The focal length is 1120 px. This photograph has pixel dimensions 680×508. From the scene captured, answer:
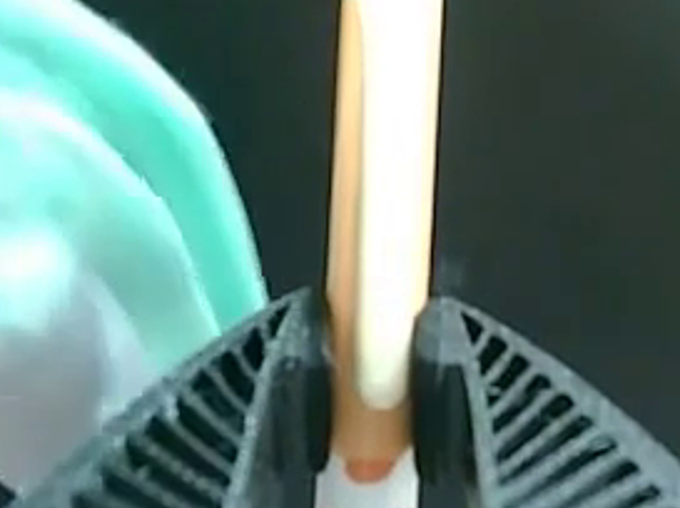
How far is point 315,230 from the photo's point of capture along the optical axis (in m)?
0.340

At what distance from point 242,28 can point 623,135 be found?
13.1cm

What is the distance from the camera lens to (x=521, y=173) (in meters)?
0.353

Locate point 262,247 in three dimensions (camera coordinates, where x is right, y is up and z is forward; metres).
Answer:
(-0.023, 0.002, 0.336)

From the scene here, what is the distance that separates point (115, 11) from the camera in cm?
37.2

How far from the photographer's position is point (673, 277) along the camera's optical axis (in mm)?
338

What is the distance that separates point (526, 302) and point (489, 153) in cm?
5.3

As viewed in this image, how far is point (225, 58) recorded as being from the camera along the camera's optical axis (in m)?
0.367

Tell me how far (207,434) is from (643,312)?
9.54 inches

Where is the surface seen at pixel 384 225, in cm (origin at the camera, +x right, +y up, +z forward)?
(0.6, 0.4, 14.0)

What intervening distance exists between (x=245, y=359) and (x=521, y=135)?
24.6 cm

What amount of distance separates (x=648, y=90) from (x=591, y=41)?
0.088 feet

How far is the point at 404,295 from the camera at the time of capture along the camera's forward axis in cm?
14.1

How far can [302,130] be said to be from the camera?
0.356 meters

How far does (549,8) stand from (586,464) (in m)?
0.301

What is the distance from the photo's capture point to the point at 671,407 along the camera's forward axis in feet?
1.050

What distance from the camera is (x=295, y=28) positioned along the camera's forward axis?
374mm

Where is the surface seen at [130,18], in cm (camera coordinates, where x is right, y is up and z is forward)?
(-6.8, 7.7, 37.1)
